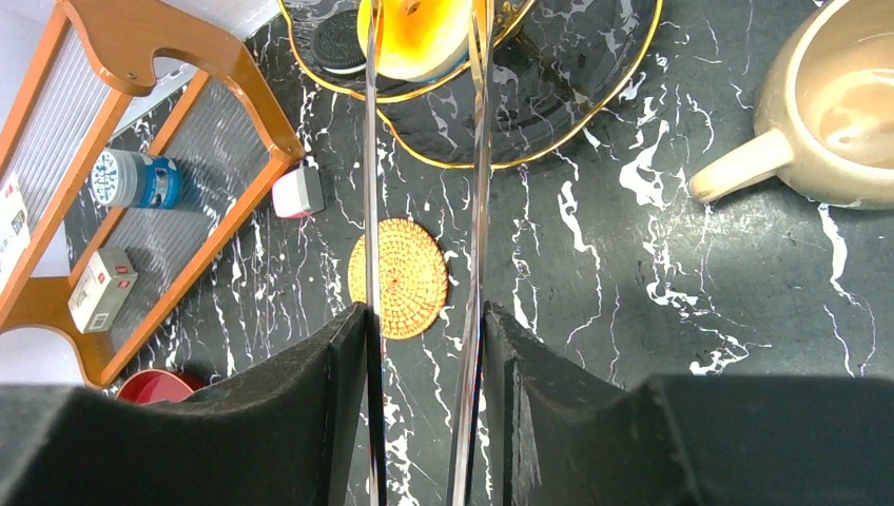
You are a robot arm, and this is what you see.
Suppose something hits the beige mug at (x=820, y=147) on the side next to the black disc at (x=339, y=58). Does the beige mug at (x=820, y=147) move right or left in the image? right
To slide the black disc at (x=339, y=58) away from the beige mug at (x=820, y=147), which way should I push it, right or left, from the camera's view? left
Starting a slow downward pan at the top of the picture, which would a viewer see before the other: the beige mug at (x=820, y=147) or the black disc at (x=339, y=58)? the black disc
